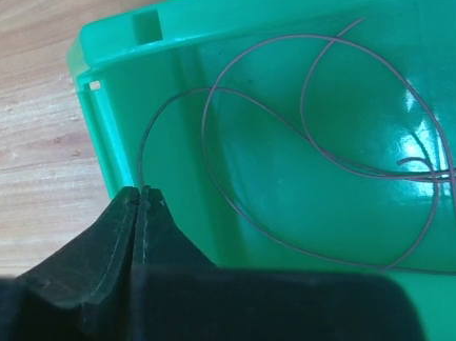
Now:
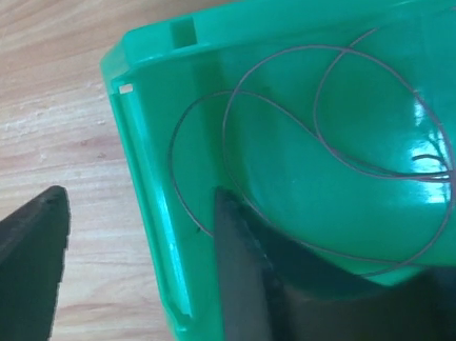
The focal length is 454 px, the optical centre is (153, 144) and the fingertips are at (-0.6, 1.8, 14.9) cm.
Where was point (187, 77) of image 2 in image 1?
[165, 70]
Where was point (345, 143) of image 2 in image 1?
[335, 141]
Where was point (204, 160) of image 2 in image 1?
[183, 159]
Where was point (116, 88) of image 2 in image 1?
[84, 85]
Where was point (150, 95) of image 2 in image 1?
[119, 92]
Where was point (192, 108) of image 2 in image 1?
[168, 105]
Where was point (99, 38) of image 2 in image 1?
[69, 27]
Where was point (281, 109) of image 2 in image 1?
[262, 106]
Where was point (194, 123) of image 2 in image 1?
[172, 120]
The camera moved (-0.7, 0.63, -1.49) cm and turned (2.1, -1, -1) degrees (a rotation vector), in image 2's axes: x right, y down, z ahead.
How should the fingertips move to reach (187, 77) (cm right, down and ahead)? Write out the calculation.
Same point in image 1: (165, 70)
Lens distortion: small, but there's too little parallax to triangulate reliably
Depth by eye ≈ 19.0 cm
Right of the camera = (x − centre x) × depth / focal length = (187 − 153) × 19.0 / 454 = 1.4 cm
Down from the camera = (y − centre y) × depth / focal length = (77 − 144) × 19.0 / 454 = -2.8 cm
From the fingertips = (right, down, depth) − fingertips = (1.4, -2.8, 19.0) − (-0.6, 1.8, 14.9) = (2.0, -4.6, 4.1) cm
Would the fingertips close on that exact spot? no
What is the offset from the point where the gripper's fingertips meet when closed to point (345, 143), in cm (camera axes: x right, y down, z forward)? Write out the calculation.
Same point in image 1: (335, 141)
Lens distortion: small
With the camera's turn undone = (335, 141) rotated by (-2.1, 1, 1) degrees = (344, 161)
Disparity in y = 161 − 143 = 18 px
Pixels from centre = 161 − 144 = 17 px
Depth = (focal length × move down − pixels from centre × move ahead) / disparity = (454 × 0.63 − 17 × (-1.49)) / 18 = (286.02 − (-25.33)) / 18 = 311.35 / 18 = 17.3 cm
Right of the camera = (x − centre x) × depth / focal length = (345 − 153) × 17.3 / 454 = 7.3 cm
Down from the camera = (y − centre y) × depth / focal length = (143 − 144) × 17.3 / 454 = 0.0 cm
From the fingertips = (right, down, depth) − fingertips = (7.3, 0.0, 17.3) − (-0.6, 1.8, 14.9) = (7.9, -1.8, 2.4) cm
Would the fingertips close on that exact spot? no
